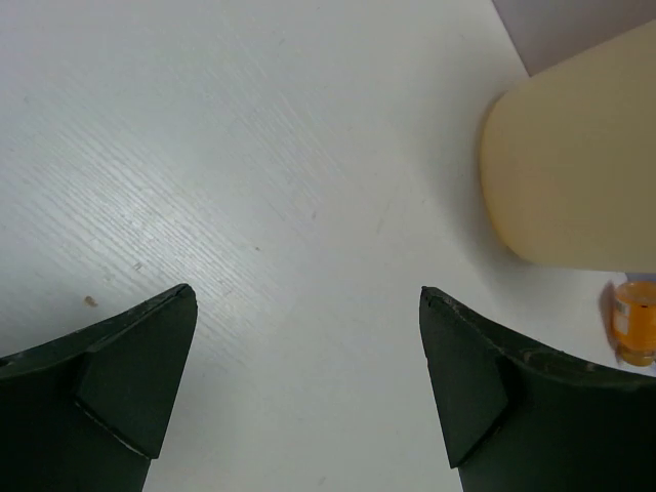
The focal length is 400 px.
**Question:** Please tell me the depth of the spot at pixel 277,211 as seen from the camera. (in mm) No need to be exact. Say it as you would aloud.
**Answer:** Two hundred seventy-six millimetres

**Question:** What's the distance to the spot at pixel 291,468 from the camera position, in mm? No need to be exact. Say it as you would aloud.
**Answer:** Two hundred seventy-three millimetres

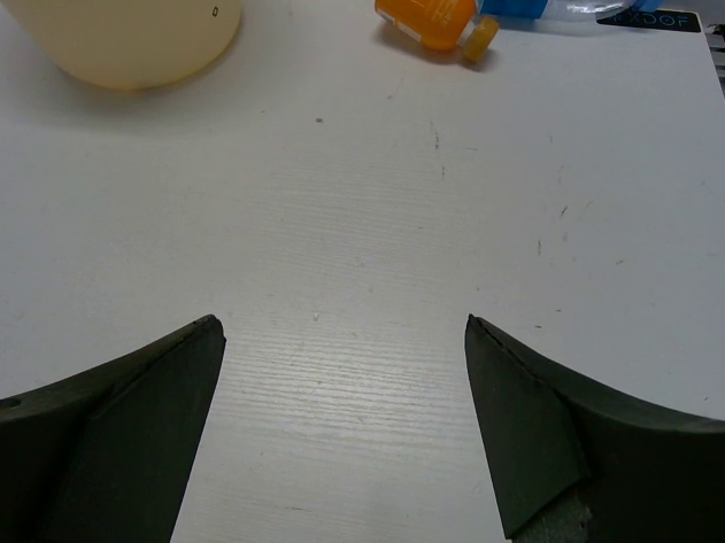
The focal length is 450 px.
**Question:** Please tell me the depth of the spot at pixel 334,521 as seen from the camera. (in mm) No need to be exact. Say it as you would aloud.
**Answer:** Two hundred seventy-six millimetres

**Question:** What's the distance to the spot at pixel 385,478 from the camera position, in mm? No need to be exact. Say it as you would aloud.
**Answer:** Two hundred eighty-eight millimetres

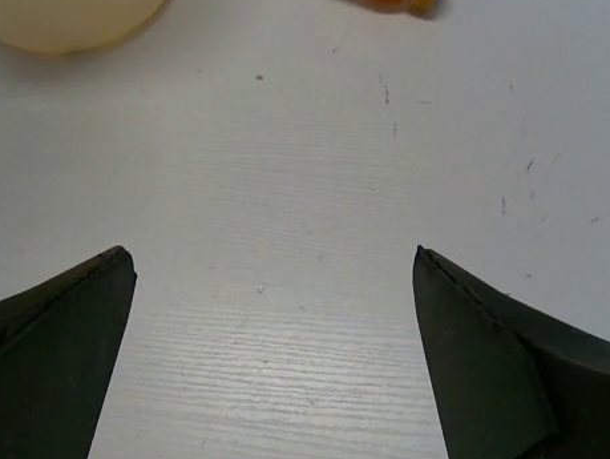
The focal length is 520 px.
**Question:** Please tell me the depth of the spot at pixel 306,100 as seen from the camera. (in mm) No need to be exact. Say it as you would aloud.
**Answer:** Four hundred thirty-seven millimetres

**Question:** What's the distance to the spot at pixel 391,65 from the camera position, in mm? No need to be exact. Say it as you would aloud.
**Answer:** Four hundred fifty-three millimetres

